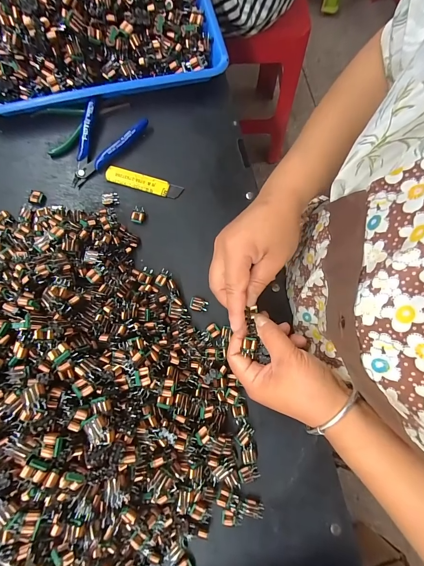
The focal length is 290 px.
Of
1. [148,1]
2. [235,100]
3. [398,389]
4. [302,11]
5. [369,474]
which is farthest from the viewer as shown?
[235,100]

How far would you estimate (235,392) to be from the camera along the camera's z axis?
30.5 cm

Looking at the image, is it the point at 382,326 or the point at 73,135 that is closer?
the point at 382,326

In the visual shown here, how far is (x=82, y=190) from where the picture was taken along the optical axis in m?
0.364

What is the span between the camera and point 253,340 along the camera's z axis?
28.0cm

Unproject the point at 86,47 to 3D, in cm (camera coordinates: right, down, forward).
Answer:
(-15.7, -29.3, 36.1)

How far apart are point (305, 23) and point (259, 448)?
3.101ft

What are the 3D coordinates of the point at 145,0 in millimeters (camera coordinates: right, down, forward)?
(-84, -358, 366)

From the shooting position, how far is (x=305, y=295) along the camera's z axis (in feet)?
0.912

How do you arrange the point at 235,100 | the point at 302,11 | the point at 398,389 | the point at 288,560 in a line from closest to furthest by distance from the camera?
the point at 398,389, the point at 288,560, the point at 302,11, the point at 235,100

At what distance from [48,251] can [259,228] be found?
0.691 feet

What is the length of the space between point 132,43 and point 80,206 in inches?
8.53

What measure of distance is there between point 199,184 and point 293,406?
0.908 ft

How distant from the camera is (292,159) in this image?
0.908 ft

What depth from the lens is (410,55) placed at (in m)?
0.219

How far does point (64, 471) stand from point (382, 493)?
24.5 cm

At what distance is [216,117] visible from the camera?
1.293 feet

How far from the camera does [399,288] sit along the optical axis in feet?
0.615

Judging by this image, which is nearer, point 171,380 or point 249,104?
point 171,380

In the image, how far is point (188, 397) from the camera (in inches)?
10.92

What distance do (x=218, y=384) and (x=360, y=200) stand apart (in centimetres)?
21.8

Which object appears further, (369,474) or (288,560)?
(288,560)

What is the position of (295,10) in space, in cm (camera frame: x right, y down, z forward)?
(19.5, -63.4, 67.4)
